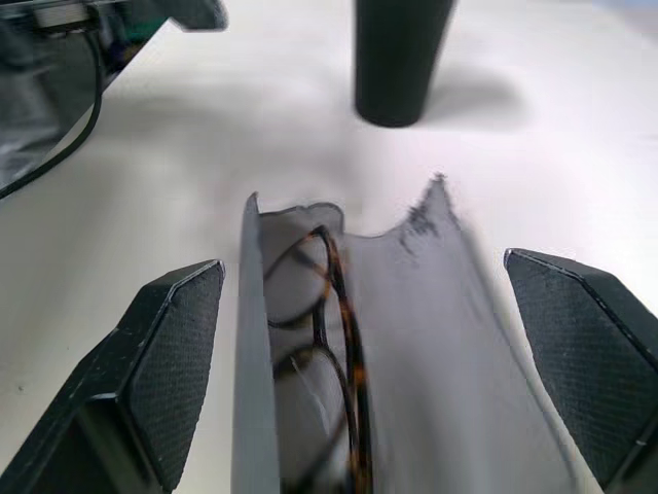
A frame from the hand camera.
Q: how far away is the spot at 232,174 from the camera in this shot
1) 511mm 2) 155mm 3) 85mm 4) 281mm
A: 4) 281mm
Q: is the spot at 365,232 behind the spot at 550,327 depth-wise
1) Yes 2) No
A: 1) Yes
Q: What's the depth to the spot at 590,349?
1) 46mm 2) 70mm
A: 2) 70mm
